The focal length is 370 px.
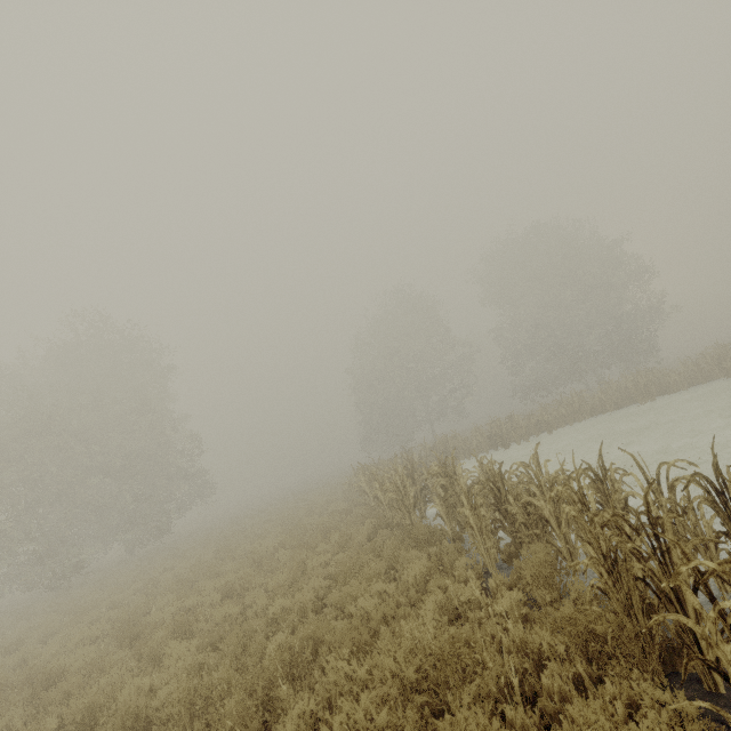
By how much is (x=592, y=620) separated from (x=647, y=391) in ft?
73.5

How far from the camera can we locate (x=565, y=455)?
16250 mm

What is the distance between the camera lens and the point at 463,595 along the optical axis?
17.7 ft

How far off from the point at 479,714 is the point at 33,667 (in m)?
10.3

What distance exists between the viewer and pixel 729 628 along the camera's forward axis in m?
2.17

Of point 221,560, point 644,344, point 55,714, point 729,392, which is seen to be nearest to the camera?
point 55,714

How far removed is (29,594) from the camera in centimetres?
2416

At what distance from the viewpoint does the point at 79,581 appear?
22859 millimetres

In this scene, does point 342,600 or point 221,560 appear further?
point 221,560

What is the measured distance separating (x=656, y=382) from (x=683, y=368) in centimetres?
154

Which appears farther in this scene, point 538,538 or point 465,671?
point 538,538

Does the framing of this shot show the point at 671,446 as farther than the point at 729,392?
No

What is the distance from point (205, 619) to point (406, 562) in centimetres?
492

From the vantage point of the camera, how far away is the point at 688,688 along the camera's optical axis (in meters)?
3.26

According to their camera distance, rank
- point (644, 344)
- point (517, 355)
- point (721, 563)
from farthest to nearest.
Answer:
point (517, 355), point (644, 344), point (721, 563)

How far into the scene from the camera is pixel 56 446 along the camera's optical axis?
2055 centimetres

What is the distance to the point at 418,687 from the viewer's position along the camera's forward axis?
397cm

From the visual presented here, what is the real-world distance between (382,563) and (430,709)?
385cm

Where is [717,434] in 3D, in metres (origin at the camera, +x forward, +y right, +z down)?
(11.91, 11.48, 2.25)

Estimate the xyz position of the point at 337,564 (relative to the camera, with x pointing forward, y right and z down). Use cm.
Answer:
(799, -61, 436)
